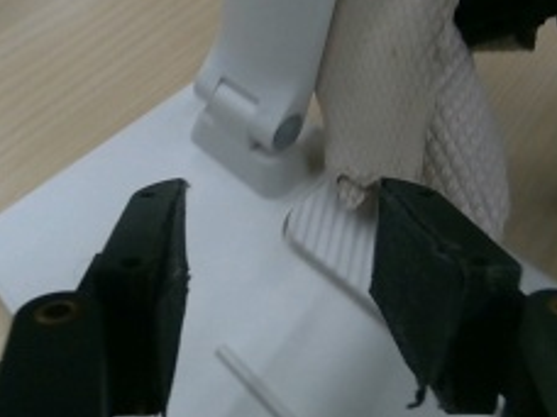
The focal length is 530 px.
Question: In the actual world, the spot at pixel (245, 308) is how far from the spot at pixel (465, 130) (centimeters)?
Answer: 8.1 cm

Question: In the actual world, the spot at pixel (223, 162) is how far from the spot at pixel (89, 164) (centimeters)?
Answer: 5.1 cm

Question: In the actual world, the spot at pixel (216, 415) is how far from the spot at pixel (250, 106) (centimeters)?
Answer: 9.1 cm

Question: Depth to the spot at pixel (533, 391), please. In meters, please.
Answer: 0.069 m

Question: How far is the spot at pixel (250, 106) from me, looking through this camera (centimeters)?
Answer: 16.6 cm

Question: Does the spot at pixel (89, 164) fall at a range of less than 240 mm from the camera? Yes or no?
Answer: yes

